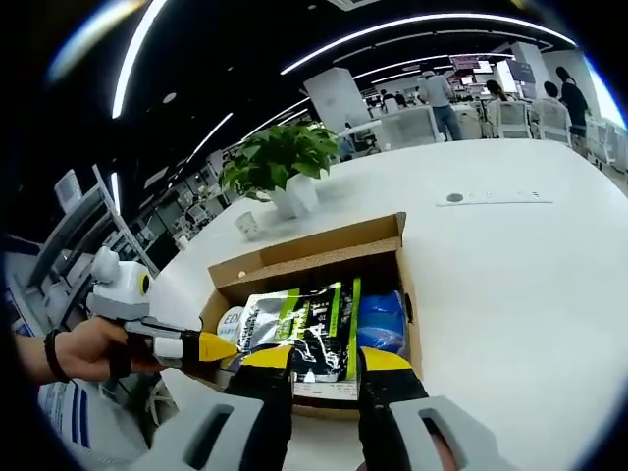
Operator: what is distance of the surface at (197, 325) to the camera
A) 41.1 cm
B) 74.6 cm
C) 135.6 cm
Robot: A
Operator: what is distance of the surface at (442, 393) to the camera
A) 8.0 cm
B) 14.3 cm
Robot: B
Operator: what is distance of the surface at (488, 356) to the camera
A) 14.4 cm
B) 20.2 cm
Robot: A
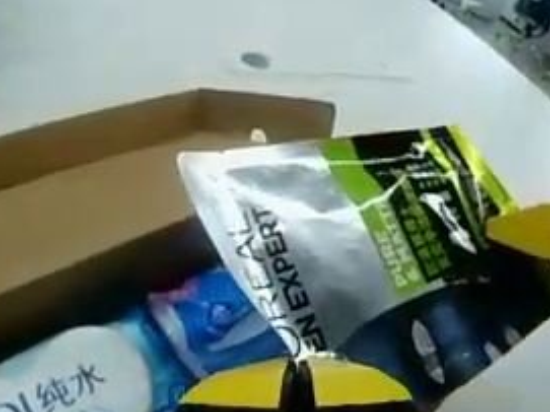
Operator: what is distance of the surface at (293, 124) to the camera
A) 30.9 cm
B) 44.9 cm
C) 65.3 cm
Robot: A
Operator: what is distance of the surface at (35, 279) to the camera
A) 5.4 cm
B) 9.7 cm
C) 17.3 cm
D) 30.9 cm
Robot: C
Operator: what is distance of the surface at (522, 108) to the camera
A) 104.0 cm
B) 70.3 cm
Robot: B
